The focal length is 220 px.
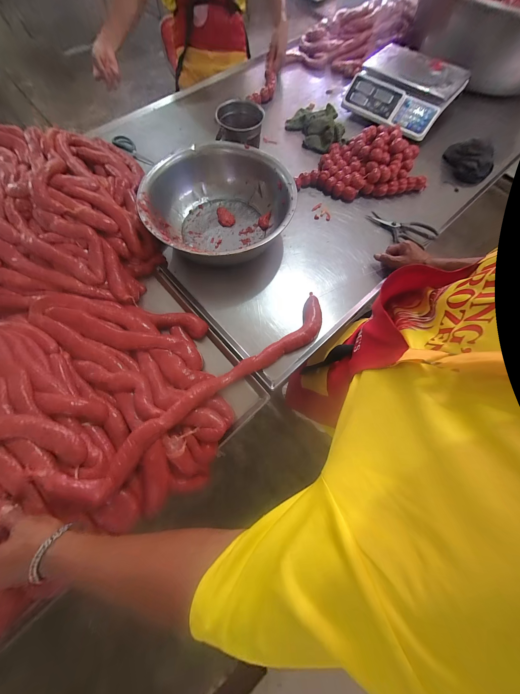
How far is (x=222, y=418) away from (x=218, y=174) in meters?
0.670

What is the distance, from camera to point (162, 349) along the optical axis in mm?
485

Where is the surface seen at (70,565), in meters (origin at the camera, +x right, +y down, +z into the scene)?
(-0.213, 0.246, 0.246)

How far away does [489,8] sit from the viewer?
765 mm

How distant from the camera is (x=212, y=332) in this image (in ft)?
1.764

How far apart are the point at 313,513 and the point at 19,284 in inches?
28.07

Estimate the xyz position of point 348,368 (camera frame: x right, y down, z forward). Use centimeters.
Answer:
(17.1, 4.2, 42.0)

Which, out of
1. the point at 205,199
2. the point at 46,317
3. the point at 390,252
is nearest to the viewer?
the point at 46,317

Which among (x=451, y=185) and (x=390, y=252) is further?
(x=451, y=185)

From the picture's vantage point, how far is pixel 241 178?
63.5 centimetres

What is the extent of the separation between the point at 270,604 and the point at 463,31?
1604 mm

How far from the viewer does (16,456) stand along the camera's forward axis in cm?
35.2

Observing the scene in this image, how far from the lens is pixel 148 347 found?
0.482 meters

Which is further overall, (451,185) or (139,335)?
(451,185)

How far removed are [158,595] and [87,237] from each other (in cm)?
65.4

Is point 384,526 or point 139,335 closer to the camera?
point 384,526

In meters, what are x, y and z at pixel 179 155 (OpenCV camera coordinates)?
(-0.215, -0.515, 0.586)

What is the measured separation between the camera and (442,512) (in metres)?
0.141

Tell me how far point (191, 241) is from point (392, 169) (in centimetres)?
65.4

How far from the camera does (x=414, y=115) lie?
0.742 m

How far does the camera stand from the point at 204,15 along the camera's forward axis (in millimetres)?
878

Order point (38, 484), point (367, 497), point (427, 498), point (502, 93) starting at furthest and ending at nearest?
point (502, 93), point (38, 484), point (367, 497), point (427, 498)

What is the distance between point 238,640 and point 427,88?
136.7 cm
